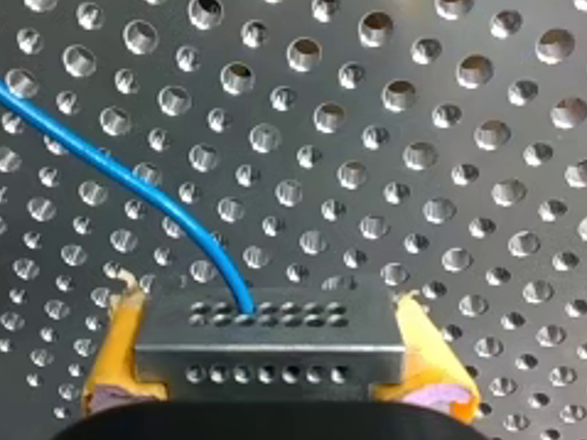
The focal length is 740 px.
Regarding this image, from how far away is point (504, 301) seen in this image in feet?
0.80

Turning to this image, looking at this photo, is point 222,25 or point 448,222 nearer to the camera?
point 222,25

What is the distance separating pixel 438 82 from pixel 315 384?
0.369 feet

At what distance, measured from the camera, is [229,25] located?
7.72 inches

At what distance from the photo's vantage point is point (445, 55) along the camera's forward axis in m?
0.20

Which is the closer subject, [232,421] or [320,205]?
[232,421]

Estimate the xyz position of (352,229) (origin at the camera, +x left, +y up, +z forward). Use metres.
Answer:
(-0.018, -0.003, 0.232)

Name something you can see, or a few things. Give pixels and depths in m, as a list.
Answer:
- connector (273, 328): 0.115 m

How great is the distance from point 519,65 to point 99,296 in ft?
0.52

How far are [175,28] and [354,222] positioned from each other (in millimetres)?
80

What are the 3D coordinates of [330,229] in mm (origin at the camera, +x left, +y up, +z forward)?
(-12, -3, 233)

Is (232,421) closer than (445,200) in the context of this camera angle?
Yes

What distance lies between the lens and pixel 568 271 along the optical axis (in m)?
0.23

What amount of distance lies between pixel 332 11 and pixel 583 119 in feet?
0.24

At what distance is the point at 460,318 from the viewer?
250mm

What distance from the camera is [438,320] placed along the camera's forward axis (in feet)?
0.83

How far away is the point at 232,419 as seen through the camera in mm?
84

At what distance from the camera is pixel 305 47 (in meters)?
0.20
